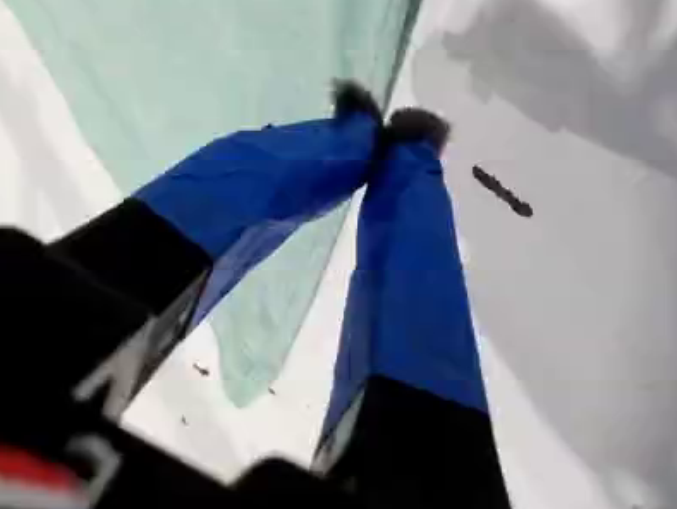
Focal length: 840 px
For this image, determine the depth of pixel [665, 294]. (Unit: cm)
About 16.8 cm
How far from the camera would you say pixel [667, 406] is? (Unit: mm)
About 175 mm
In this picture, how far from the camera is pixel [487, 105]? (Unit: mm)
About 190 mm
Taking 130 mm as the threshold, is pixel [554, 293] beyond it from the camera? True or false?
True
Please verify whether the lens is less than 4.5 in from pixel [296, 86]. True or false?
False
